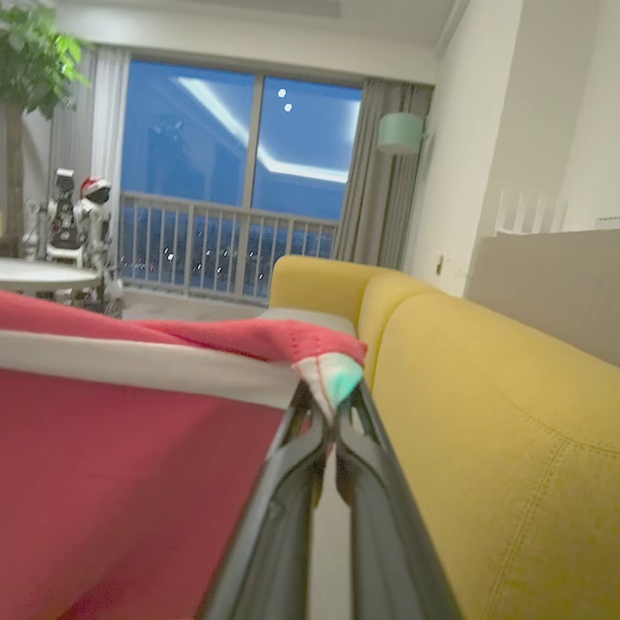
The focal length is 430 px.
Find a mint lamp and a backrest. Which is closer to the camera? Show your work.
Mint lamp: at (399, 133), depth ≈ 280.2 cm
Backrest: at (550, 449), depth ≈ 38.9 cm
Comparison: 38.9 < 280.2
Closer to the camera: backrest
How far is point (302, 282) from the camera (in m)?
2.704
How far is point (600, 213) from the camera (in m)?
1.277
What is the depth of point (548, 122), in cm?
149.6
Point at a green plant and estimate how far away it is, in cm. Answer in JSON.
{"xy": [10, 56], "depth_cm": 248.9}
